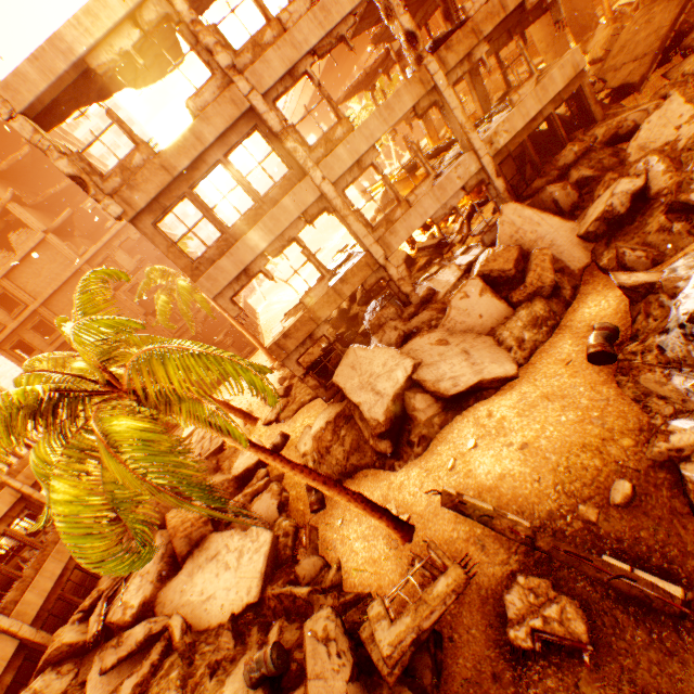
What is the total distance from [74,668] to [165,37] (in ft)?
63.1

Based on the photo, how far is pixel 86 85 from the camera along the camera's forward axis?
964 centimetres

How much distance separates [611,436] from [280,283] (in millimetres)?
66169

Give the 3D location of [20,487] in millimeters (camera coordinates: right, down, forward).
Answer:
(-14059, 6039, 14922)

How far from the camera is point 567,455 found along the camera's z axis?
675 centimetres

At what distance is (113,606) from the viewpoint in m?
11.1

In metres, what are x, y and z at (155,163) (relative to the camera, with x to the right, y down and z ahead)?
(-5.30, -5.09, 9.60)

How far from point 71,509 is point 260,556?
636cm

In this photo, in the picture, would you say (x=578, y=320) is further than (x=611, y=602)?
Yes

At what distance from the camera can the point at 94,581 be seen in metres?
17.4

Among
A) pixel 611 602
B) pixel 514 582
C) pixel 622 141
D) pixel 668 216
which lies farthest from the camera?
pixel 622 141

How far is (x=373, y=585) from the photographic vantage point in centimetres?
814

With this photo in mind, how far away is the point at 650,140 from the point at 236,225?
12.0 meters

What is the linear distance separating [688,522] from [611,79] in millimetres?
16869

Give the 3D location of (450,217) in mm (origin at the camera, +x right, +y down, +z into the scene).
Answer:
(5321, -6658, 17828)

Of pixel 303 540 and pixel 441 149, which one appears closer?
pixel 303 540

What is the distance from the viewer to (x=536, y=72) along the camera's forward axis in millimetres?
11953

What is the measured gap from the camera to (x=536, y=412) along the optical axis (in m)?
7.77

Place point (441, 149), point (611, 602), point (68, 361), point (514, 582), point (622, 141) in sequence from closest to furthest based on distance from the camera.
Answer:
point (611, 602) → point (514, 582) → point (622, 141) → point (441, 149) → point (68, 361)

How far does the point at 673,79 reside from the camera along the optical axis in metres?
11.7

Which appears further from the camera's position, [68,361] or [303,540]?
[68,361]

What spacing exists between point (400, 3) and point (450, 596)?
14.9 metres

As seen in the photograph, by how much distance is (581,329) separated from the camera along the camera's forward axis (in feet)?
29.1
